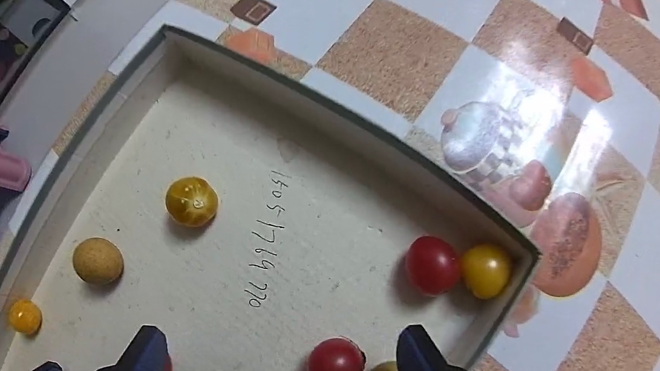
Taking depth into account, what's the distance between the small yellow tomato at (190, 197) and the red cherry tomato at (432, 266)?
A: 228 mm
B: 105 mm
B
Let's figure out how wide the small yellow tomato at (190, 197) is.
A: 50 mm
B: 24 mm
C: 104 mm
B
